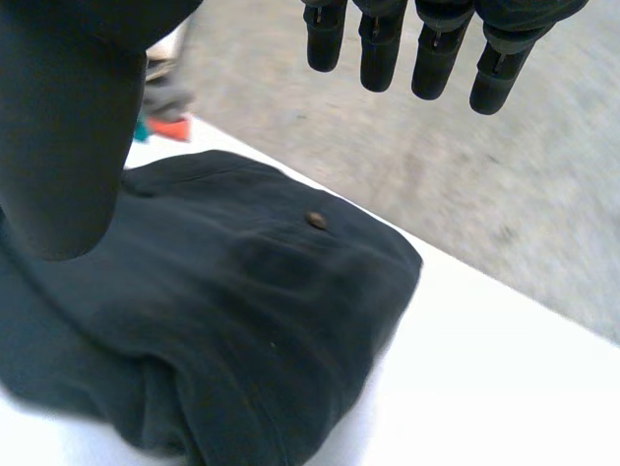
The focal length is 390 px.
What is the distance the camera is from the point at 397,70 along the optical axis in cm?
65.5

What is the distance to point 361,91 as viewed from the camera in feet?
2.265

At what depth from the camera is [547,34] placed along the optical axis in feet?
1.800

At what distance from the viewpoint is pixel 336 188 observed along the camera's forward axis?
73.7 centimetres
